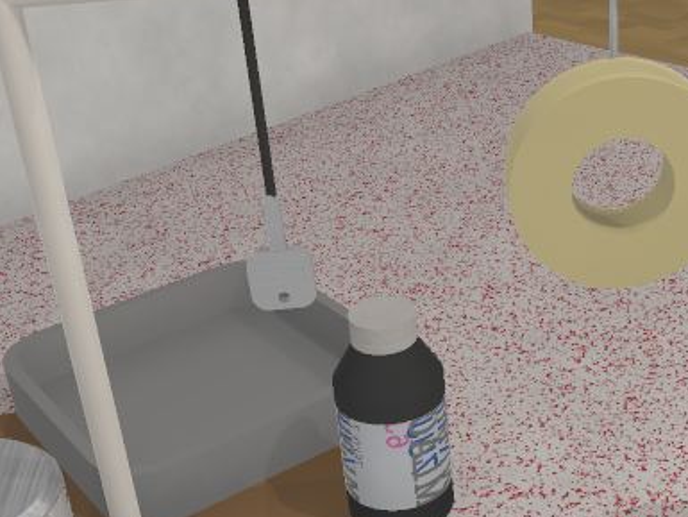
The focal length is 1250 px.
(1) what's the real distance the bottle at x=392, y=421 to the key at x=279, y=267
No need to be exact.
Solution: 16 cm
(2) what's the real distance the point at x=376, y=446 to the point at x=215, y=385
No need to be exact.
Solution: 18 cm
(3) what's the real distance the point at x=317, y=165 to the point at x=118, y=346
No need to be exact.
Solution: 30 cm
